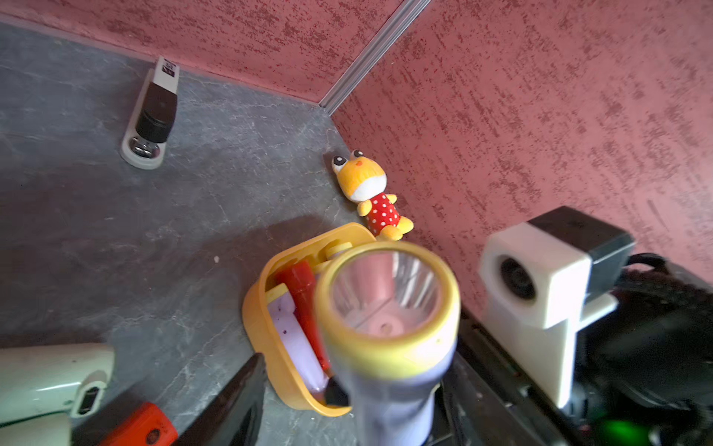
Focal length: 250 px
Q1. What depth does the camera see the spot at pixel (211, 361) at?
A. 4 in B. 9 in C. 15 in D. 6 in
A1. B.

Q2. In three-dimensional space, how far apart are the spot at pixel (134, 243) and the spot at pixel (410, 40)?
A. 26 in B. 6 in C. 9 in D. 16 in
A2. A.

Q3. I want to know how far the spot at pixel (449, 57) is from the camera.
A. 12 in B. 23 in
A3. B.

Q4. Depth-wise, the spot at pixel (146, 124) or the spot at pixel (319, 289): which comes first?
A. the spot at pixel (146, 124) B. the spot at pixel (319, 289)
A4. B.

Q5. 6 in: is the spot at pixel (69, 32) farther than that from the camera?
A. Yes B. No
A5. A.

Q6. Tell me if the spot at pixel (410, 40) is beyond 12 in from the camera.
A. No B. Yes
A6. B.

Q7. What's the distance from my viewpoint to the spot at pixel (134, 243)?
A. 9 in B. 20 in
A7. A.

